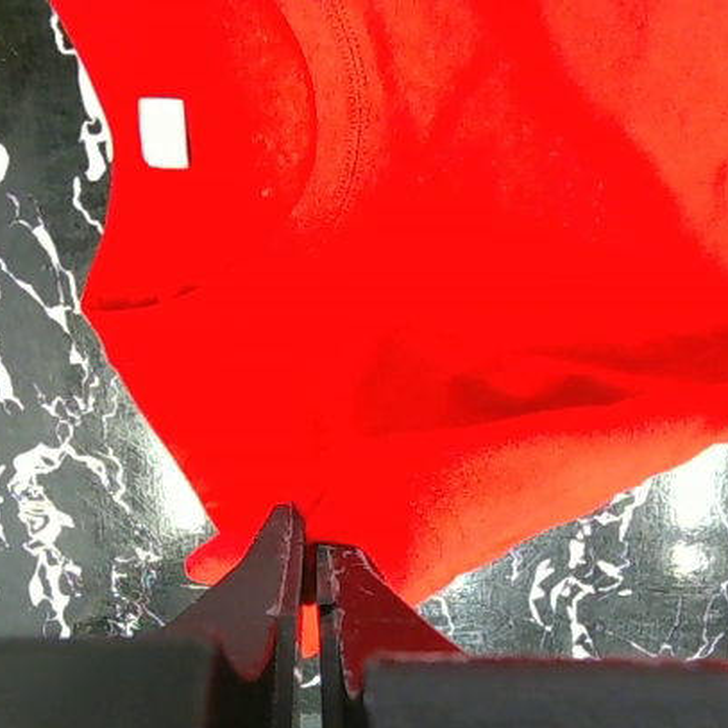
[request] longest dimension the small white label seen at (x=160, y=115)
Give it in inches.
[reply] 1.1 in
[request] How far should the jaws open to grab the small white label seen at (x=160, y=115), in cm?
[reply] 1.9 cm
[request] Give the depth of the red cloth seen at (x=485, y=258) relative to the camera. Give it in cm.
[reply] 29.7 cm
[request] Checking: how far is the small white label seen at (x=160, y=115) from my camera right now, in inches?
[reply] 11.1 in
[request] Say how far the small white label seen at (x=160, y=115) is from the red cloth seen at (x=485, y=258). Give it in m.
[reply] 0.147 m
